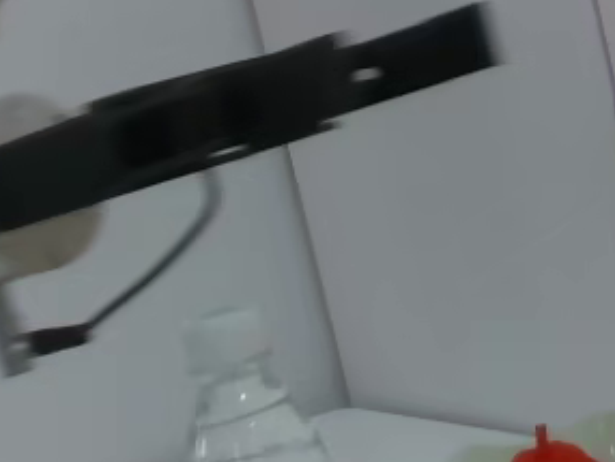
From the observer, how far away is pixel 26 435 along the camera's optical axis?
0.97 m

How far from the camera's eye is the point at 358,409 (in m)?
1.05

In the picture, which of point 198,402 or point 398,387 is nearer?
point 198,402

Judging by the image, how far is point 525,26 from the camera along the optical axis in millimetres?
771

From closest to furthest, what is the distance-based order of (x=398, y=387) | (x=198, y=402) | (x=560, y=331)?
(x=198, y=402), (x=560, y=331), (x=398, y=387)

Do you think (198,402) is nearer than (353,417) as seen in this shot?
Yes

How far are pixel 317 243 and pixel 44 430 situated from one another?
260 mm

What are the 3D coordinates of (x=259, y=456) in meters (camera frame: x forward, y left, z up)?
(0.498, 0.018, -0.085)

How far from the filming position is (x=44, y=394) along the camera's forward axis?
973mm

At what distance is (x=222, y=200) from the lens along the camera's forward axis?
1.05 meters

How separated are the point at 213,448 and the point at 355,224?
1.698ft

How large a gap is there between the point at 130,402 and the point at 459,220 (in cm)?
30.1

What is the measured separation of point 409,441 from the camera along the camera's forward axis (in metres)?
0.93

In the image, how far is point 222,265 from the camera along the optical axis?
1.05 metres

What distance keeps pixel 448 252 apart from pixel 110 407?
0.29 meters

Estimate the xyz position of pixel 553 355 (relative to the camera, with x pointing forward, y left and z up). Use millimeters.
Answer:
(833, -157, -79)

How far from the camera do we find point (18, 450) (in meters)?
0.96

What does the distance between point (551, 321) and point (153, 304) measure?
0.33 meters

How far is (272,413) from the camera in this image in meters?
0.50

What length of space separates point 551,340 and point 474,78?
0.572 feet

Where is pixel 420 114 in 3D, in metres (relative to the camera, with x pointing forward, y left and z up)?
(0.890, -0.078, 0.080)

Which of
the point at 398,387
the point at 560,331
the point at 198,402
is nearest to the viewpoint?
the point at 198,402
